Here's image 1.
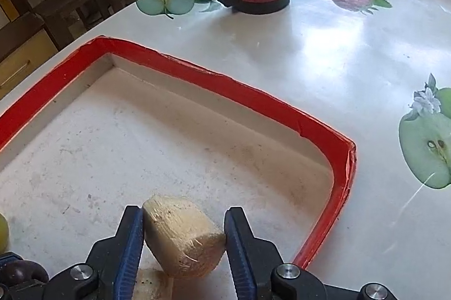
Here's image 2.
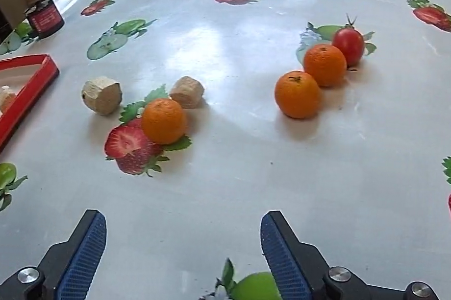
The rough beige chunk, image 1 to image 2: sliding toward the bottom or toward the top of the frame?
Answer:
toward the top
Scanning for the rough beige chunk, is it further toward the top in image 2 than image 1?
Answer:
yes
